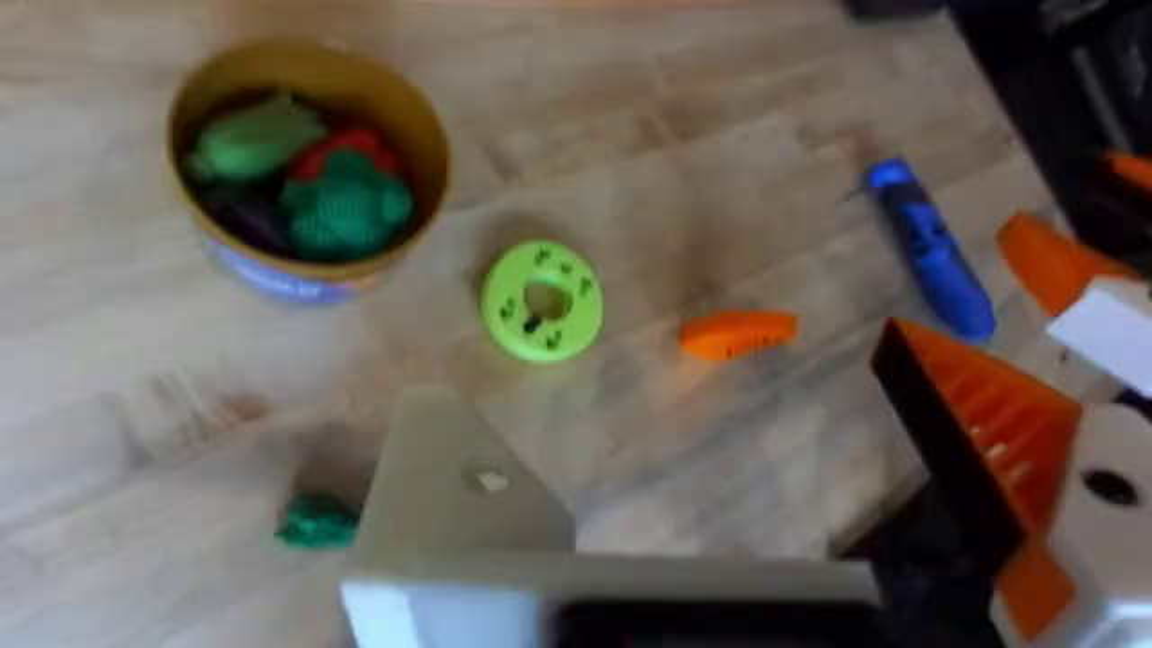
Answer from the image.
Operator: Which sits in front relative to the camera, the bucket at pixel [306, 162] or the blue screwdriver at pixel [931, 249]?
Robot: The bucket
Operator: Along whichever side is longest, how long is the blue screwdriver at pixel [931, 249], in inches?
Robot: 8.6 inches
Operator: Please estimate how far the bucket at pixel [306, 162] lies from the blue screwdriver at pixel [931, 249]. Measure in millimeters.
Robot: 614 millimeters
